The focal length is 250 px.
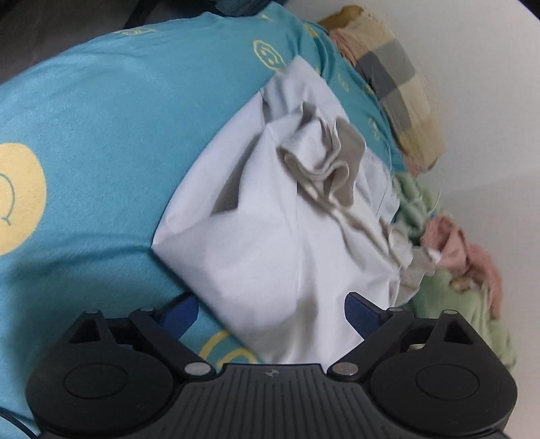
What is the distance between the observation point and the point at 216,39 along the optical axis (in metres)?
0.240

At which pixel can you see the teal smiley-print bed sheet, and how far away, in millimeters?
(84, 134), 119 millimeters

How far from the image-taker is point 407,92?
759mm

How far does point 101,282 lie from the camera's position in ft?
0.372

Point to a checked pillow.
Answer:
(398,85)

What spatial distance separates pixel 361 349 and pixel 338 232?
15.7 centimetres

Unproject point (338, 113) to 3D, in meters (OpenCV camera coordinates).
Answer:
(0.076, -0.143, 0.262)

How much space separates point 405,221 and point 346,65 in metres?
0.516

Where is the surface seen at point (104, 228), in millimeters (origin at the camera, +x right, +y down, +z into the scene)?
(-97, -4, 121)

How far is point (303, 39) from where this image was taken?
42.9 centimetres

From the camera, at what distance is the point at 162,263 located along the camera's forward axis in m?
0.143

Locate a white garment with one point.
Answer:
(270, 243)

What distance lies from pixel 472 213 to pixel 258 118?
4.328ft

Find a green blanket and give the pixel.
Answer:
(473, 321)

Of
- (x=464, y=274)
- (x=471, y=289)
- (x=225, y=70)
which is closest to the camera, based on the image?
(x=225, y=70)

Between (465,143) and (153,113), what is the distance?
1.399 metres

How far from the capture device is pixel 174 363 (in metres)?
0.062

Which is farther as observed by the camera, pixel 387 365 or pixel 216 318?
pixel 216 318

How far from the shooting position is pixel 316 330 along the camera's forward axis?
6.87 inches

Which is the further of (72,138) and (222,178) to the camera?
(222,178)

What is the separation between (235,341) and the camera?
15.8 cm
